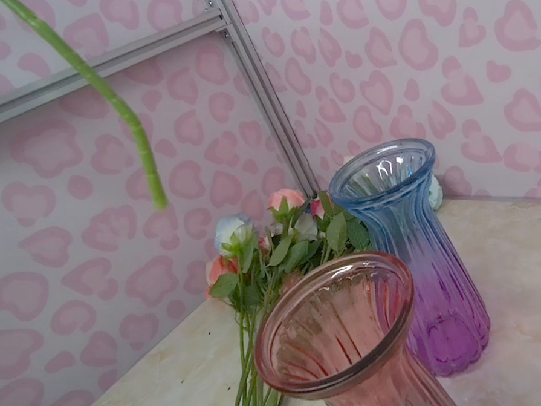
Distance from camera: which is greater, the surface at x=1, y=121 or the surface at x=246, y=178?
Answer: the surface at x=246, y=178
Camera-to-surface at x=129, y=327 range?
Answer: around 83.3 cm
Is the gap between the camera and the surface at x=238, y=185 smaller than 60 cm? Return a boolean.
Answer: false
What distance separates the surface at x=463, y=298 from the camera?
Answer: around 37.5 cm
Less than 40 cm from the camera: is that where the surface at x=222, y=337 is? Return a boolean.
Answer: false
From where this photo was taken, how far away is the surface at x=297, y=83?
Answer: around 85.8 cm
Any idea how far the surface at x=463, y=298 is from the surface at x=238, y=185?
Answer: around 62.5 cm
